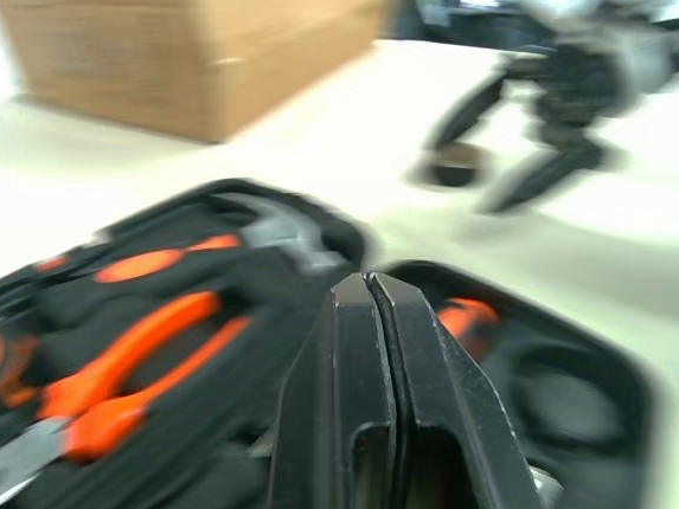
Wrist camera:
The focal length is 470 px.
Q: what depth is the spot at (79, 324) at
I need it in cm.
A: 21.2 centimetres
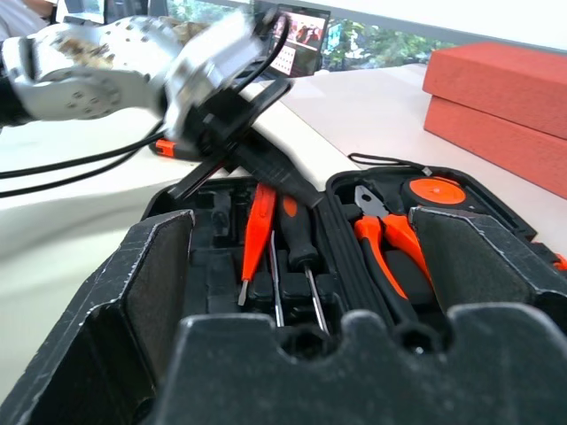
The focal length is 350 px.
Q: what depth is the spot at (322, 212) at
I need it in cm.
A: 28.0 centimetres
